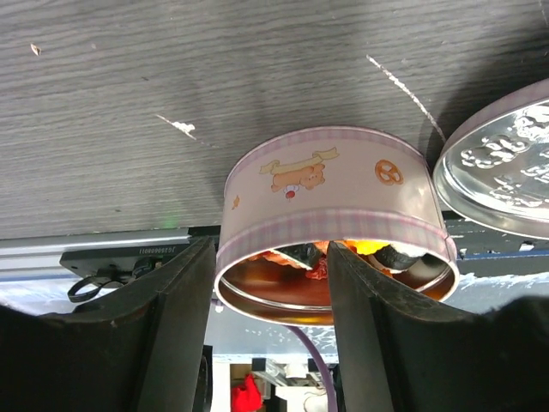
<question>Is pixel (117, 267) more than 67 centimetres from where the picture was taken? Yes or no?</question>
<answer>no</answer>
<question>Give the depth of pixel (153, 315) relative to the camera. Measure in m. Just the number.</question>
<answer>0.07</answer>
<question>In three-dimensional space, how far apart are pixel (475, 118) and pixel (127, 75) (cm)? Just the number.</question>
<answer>16</answer>
